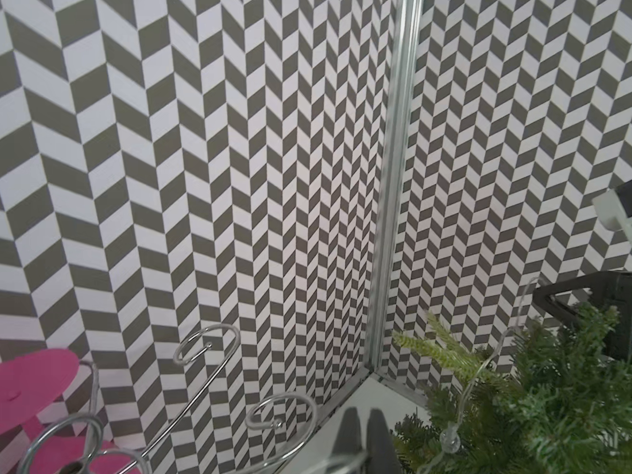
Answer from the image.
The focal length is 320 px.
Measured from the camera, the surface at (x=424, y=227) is 24.5 inches away.
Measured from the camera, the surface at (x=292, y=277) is 19.3 inches away.
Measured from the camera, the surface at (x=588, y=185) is 17.4 inches away.
